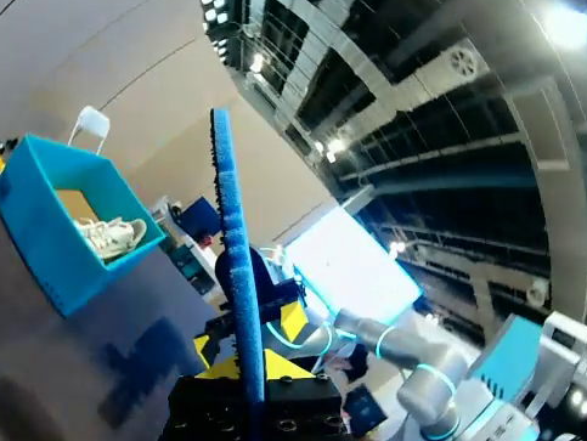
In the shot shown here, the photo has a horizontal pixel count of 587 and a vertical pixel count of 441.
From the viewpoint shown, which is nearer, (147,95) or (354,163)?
(147,95)

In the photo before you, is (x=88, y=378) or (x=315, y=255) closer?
(x=88, y=378)

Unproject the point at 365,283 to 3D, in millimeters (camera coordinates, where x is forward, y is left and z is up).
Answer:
(1902, -565, -474)

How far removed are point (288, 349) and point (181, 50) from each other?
249.8 cm

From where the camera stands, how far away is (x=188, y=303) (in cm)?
82.3

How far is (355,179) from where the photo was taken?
24.138 ft

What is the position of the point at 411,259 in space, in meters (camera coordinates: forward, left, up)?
(7.208, -3.624, -1.075)

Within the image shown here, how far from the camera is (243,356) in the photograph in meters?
0.069

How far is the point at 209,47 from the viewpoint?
196.9 centimetres

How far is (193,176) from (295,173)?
1.011m

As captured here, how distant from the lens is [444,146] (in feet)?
14.475

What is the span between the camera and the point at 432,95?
11.964 ft

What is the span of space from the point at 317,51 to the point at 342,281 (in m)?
5.050

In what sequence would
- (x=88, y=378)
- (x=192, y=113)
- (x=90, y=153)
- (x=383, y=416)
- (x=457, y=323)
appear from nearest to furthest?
(x=88, y=378) < (x=90, y=153) < (x=383, y=416) < (x=192, y=113) < (x=457, y=323)

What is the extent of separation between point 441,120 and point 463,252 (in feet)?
10.346

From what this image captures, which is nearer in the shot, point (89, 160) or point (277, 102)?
point (89, 160)

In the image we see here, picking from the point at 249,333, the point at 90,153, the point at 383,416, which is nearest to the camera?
the point at 249,333

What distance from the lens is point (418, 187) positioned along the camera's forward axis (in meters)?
5.366

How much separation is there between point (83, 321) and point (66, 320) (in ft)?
0.136

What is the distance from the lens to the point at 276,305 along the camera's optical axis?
30.5 centimetres

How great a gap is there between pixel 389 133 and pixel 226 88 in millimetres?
4278

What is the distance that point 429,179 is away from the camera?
509.7 cm

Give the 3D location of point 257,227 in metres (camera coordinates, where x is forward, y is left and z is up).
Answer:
(2.415, 0.344, -0.068)
